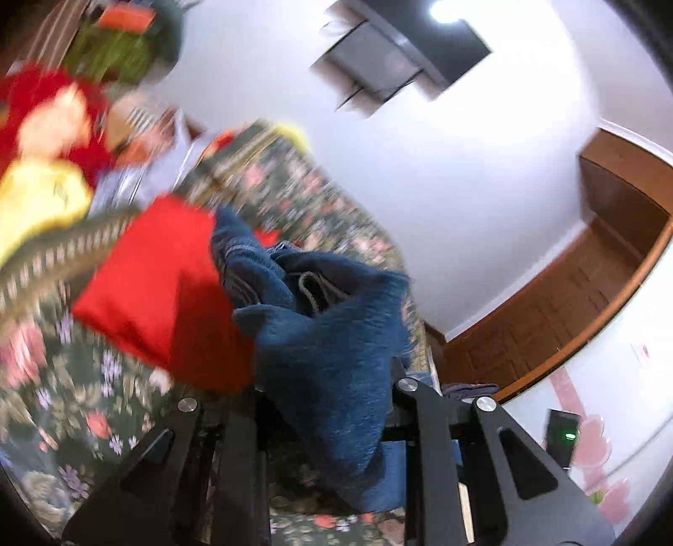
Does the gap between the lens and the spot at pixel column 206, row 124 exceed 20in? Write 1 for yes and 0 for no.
1
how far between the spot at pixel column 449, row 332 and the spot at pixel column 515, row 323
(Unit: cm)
approx 69.8cm
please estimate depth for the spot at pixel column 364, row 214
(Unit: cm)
81.3cm, roughly.
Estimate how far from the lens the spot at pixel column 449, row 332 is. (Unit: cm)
231.7cm, roughly.
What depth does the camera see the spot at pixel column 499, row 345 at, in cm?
179.0cm, roughly.
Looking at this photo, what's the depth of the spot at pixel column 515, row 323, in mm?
Depth: 1774mm.
